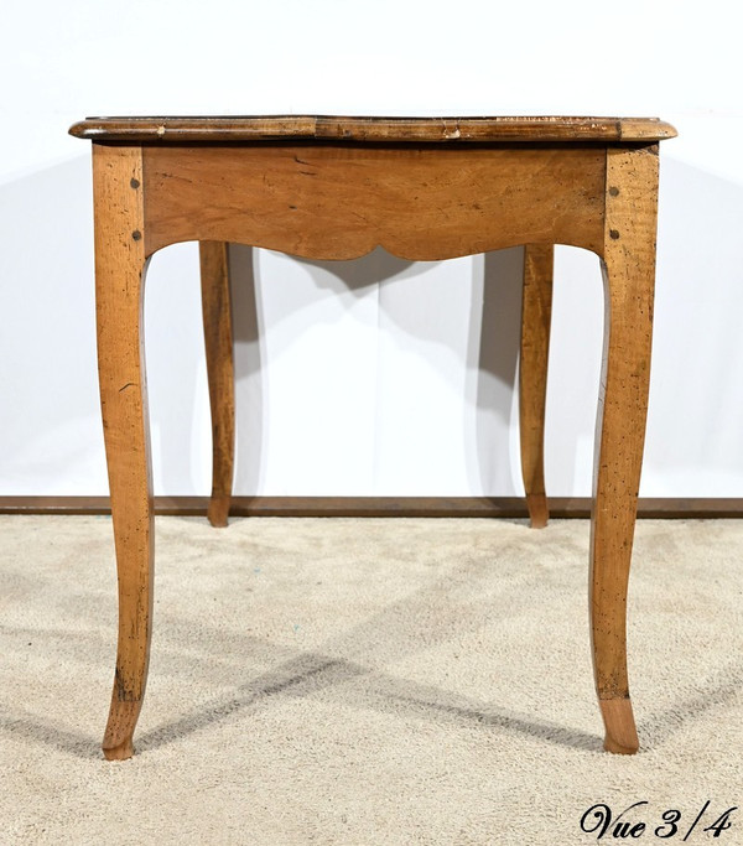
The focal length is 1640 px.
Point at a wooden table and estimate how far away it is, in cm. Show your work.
Location: (353, 221)
Edge pixels: (95, 285), (650, 310)
Size in the image = √((650 - 95)² + (310 - 285)²) = 556 px
True size ≈ 64.0 cm
Depth = focal length · true size / size in the image = 1640 · 64.0 / 556 = 188.8 cm
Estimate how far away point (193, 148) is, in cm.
187.5
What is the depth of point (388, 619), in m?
2.374
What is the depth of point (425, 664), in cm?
222.1
